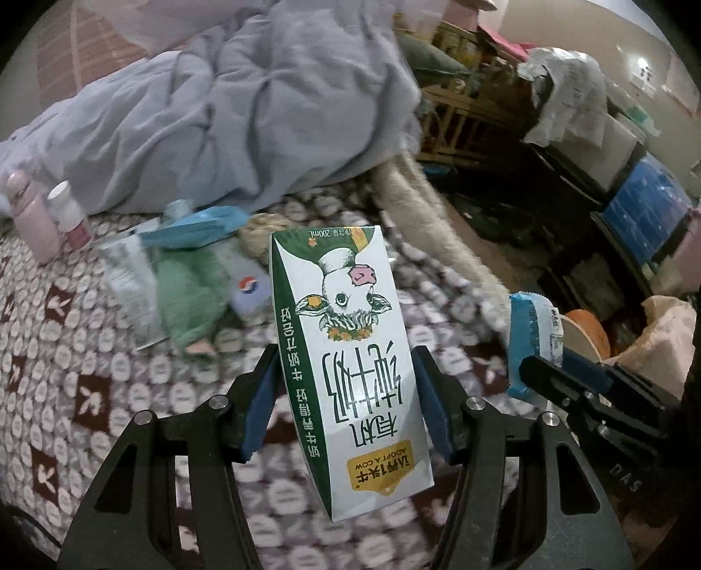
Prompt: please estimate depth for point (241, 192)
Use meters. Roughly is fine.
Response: 0.28

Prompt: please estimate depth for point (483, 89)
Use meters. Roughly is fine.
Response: 0.79

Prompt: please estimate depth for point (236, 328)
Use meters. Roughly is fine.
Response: 0.23

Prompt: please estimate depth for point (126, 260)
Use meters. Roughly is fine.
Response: 0.19

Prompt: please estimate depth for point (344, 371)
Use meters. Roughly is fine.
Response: 0.09

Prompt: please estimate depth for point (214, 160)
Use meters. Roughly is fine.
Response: 0.25

